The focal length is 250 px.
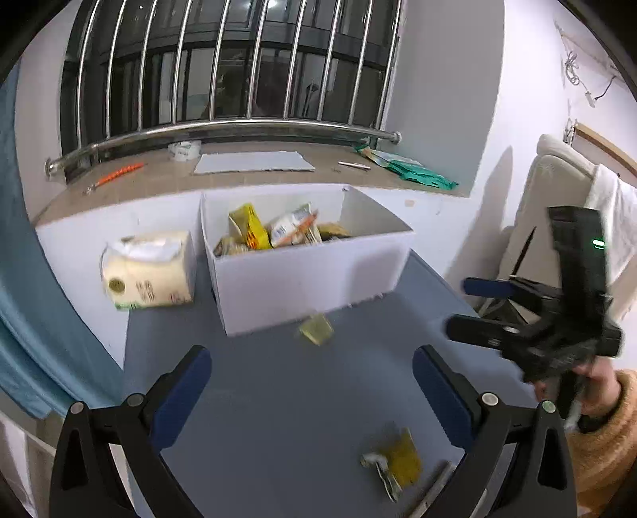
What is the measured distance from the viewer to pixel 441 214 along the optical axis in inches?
25.28

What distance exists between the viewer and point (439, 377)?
0.263ft

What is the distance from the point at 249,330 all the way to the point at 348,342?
132 millimetres

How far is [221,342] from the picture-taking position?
28.5cm

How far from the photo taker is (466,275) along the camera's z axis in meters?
0.95

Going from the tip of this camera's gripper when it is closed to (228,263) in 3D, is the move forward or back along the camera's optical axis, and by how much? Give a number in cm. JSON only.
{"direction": "forward", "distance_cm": 9.9}

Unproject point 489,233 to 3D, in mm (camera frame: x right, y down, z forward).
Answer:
(730, -179, 819)

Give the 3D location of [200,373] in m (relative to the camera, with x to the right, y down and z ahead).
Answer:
(-0.048, 0.041, 0.090)

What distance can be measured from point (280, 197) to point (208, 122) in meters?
0.48

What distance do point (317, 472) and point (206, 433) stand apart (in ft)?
0.39

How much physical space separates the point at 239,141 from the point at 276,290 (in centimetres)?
76.7

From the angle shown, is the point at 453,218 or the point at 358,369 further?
the point at 453,218

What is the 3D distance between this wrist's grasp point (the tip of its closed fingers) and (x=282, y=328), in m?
0.20

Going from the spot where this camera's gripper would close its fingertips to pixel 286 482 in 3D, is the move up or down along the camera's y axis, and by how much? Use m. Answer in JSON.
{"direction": "down", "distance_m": 0.158}

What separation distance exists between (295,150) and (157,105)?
509mm

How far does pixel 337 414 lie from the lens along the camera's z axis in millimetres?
235

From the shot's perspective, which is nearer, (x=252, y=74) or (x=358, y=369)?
(x=358, y=369)

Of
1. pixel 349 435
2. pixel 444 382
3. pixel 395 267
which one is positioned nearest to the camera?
pixel 444 382

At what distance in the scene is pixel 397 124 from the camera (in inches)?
33.75

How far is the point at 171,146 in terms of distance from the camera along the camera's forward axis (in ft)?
1.68

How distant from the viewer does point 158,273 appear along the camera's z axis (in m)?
0.27

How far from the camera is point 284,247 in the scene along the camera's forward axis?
12.45 inches

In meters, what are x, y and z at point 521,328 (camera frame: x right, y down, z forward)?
(0.128, 0.032, 0.108)

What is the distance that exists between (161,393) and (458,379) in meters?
0.11

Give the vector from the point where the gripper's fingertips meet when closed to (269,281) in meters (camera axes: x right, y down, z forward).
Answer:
(-0.048, -0.030, 0.137)

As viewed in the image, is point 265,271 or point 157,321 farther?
point 157,321

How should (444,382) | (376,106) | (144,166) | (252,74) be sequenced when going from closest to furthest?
1. (444,382)
2. (144,166)
3. (252,74)
4. (376,106)
